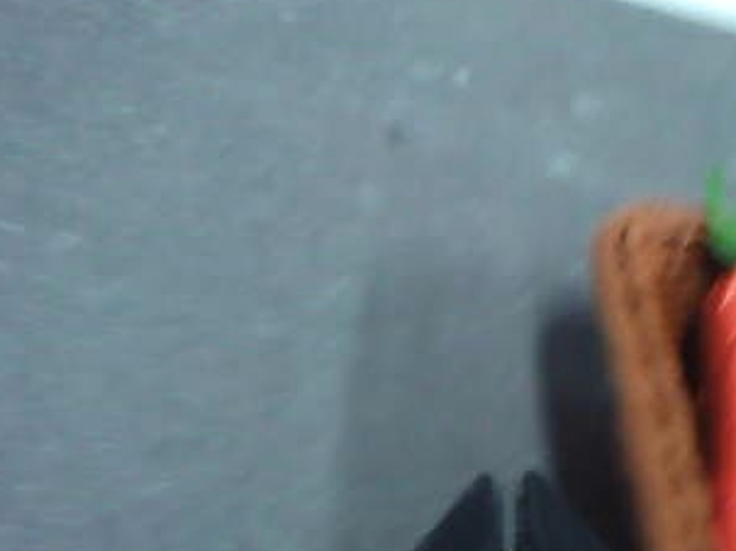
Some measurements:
Which one is deeper in the image, pixel (388, 284) or the basket at (649, 435)?
Answer:
That's pixel (388, 284).
which of pixel (291, 510) and pixel (113, 310) does the camera see from farther away
Answer:
Pixel (113, 310) is further.
What depth does the camera see pixel (554, 98) at? A rough figure will do.
Answer:
Close to 56 centimetres.
